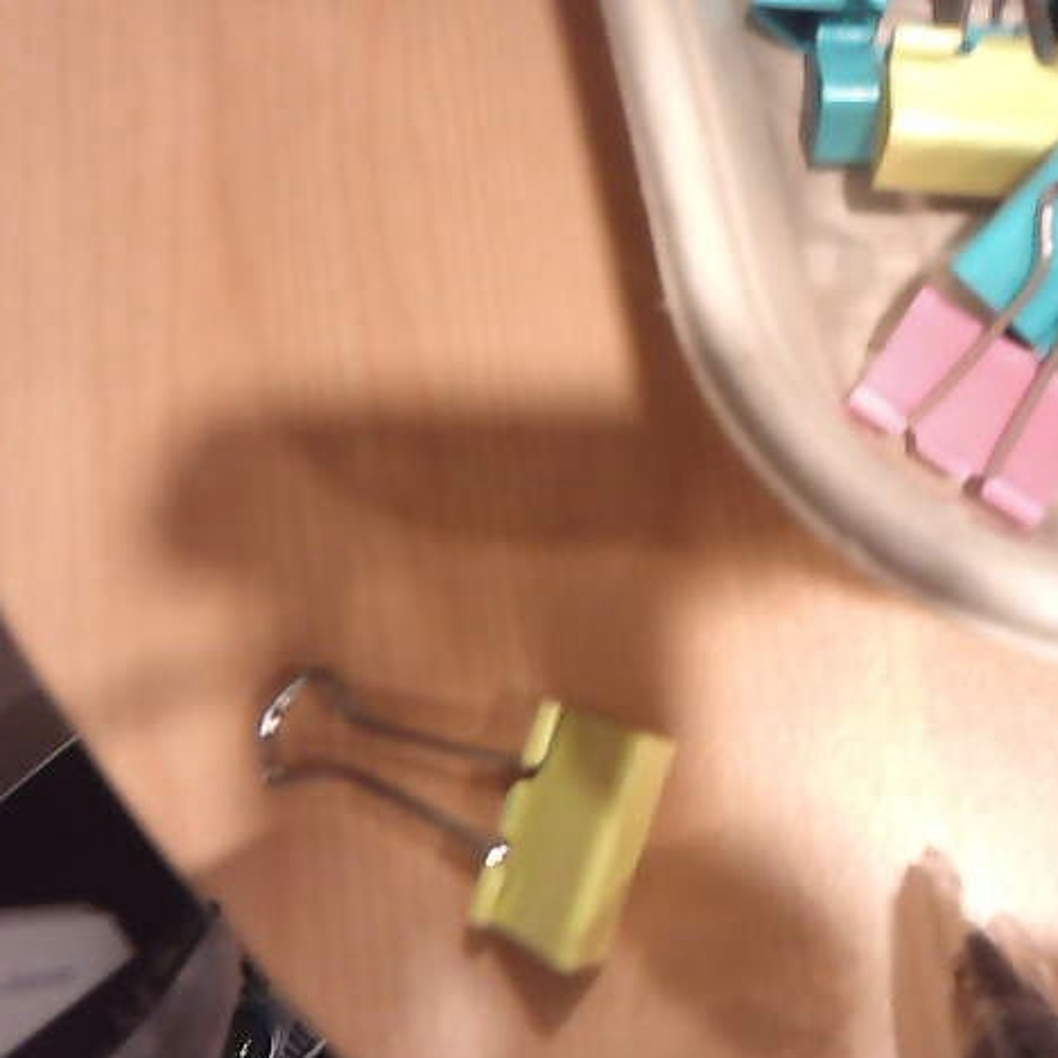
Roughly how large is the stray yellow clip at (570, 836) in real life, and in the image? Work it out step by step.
Real size ≈ 2.6 cm
Edges: (531, 951), (609, 724)
Size in the image = sqrt((609 - 531)^2 + (951 - 724)^2) = 240 px
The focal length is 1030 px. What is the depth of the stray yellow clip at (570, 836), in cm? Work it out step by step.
Depth = focal length * real size / size in the image = 1030 * 2.6 / 240 = 11.2 cm
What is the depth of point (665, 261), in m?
0.08
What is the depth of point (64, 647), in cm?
13.2
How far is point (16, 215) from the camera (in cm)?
14.3
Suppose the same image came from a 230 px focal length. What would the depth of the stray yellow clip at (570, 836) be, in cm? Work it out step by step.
Depth = focal length * real size / size in the image = 230 * 2.6 / 240 = 2.5 cm
